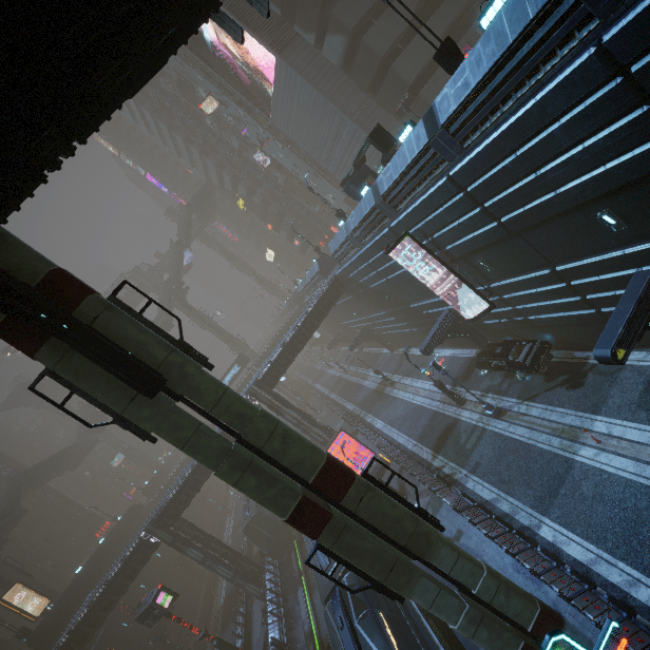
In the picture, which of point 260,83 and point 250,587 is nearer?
point 250,587

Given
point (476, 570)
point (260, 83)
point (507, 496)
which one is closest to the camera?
point (476, 570)

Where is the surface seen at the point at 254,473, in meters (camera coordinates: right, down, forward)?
(-1.97, 4.18, 9.53)

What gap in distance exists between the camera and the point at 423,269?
2078 cm

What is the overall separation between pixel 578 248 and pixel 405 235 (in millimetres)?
7677

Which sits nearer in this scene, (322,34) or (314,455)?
(314,455)

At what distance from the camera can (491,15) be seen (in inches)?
391

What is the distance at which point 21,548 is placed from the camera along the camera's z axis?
4550 cm

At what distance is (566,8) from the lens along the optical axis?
7.67 meters

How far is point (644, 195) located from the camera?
9707 mm

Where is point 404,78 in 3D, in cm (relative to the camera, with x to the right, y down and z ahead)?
(638, -1966, 2688)

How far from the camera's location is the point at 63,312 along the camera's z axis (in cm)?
856

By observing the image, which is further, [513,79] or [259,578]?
[259,578]

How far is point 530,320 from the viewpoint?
60.0ft

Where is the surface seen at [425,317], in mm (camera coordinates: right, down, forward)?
(8108, -623, 26988)

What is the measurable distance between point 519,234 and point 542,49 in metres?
6.87

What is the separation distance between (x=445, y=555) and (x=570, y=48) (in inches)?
567

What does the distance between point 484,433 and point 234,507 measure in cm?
5144

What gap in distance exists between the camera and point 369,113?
30.3 meters

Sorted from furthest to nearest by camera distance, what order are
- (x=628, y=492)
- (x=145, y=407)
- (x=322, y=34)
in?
1. (x=322, y=34)
2. (x=628, y=492)
3. (x=145, y=407)

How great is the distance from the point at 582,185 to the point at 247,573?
1414 inches

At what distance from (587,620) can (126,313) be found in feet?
56.7

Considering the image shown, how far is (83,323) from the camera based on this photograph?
889 cm
